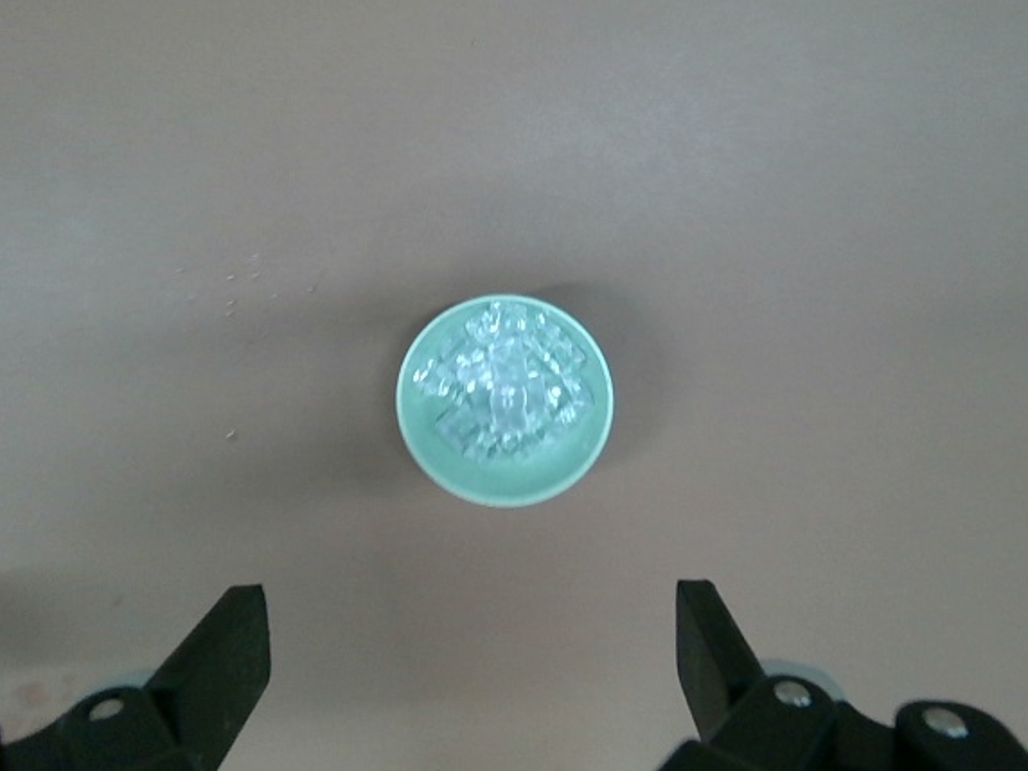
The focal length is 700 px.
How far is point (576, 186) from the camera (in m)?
0.456
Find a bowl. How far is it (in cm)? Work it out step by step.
Location: (426, 441)
Opposite edges: (396, 401), (613, 401)
Size in pixels = 613 - 396 = 217 px
Real size ≈ 13.6 cm
Distance = focal length · real size / size in pixels = 700 · 13.6 / 217 = 43.9 cm
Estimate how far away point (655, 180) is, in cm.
45.3
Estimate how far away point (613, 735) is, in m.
0.533
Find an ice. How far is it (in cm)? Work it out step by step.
Location: (505, 378)
Opposite edges: (446, 441), (565, 334)
Size in pixels = √((565 - 446)² + (441 - 334)²) = 160 px
Real size ≈ 10.7 cm
Distance = focal length · real size / size in pixels = 700 · 10.7 / 160 = 46.8 cm
